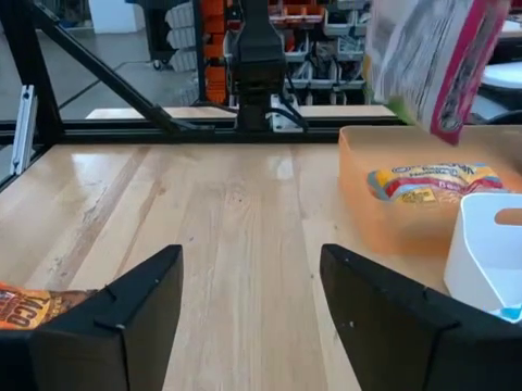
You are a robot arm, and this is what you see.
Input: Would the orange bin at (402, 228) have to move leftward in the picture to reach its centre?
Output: yes
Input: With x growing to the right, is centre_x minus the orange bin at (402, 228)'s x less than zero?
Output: yes
